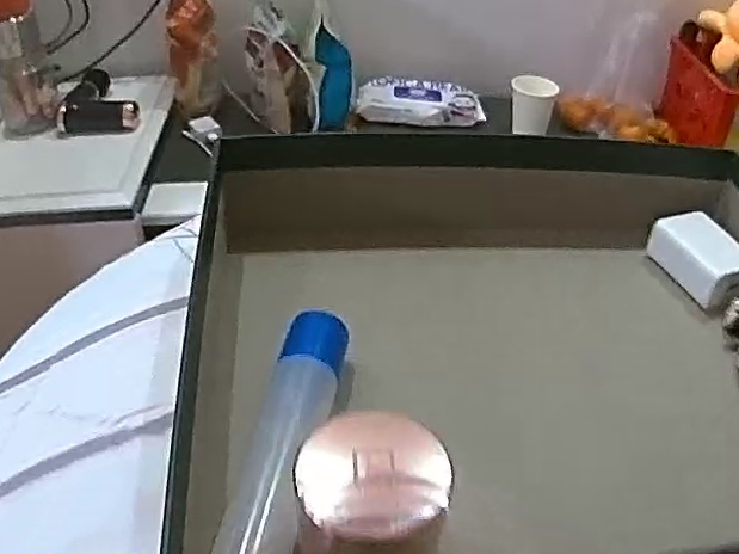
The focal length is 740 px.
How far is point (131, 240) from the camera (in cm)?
94.0
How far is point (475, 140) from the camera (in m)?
0.343
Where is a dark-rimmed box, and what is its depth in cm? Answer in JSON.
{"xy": [198, 350], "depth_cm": 25.6}
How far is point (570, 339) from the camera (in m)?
0.317
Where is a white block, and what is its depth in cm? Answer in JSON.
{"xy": [701, 258], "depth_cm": 32.5}
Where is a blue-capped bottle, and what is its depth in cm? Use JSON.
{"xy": [275, 441], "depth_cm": 25.1}
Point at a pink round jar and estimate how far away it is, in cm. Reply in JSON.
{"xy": [373, 476], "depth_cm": 20.7}
